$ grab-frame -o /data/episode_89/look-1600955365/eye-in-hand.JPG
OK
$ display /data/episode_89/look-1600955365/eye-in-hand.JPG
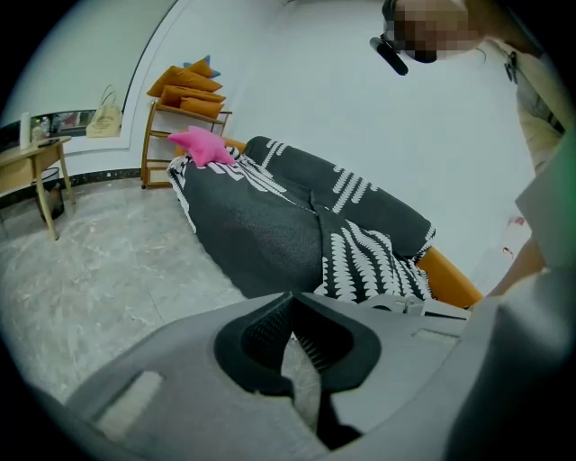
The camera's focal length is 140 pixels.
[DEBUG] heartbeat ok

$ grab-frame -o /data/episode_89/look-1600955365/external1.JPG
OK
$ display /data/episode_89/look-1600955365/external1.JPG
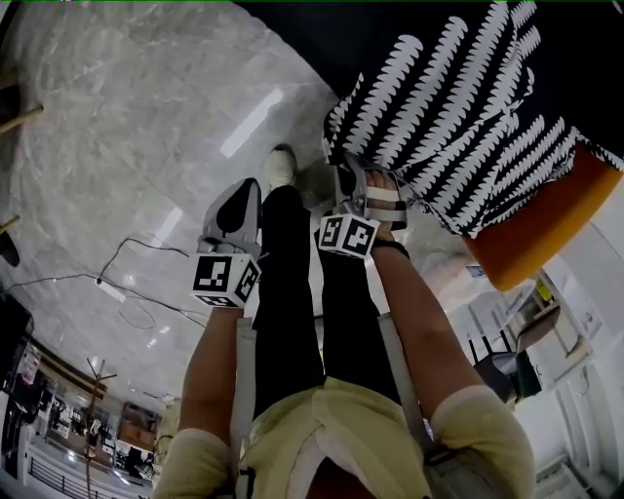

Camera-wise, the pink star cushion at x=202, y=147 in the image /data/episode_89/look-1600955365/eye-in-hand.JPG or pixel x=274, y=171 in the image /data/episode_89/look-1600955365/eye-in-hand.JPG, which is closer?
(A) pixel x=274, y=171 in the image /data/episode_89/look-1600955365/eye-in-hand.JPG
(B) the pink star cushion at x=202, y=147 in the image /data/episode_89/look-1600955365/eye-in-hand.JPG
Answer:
B
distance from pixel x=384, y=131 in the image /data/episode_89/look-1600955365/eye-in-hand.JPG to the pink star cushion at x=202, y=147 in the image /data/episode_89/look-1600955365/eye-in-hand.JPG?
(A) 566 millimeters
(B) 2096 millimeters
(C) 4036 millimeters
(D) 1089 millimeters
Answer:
D
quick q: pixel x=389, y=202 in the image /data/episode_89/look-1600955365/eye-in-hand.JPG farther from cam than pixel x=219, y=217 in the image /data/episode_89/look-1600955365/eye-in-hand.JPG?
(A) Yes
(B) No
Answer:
A
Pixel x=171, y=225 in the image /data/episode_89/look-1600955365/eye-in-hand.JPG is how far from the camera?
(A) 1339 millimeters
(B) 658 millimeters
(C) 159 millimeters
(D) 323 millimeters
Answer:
B
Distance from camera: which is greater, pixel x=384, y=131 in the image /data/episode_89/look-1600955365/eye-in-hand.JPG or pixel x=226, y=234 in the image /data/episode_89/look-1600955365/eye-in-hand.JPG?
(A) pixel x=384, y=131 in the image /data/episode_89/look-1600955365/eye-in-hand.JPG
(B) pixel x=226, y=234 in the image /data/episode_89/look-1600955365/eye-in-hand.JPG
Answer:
A
